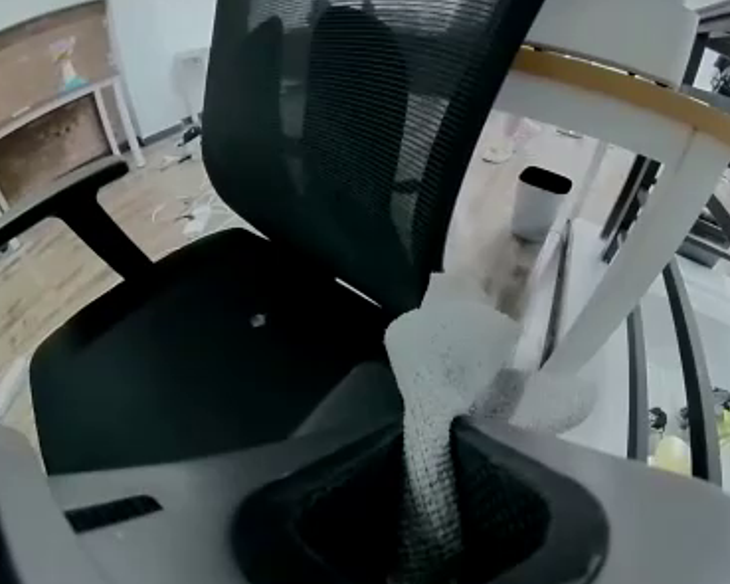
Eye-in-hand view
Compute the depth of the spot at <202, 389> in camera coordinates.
approx. 33.3cm
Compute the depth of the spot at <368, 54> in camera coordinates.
approx. 19.8cm
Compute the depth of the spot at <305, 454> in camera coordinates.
approx. 7.6cm
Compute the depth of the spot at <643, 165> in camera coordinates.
approx. 64.3cm
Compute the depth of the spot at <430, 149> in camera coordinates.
approx. 19.4cm
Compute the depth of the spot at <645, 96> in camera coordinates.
approx. 16.1cm
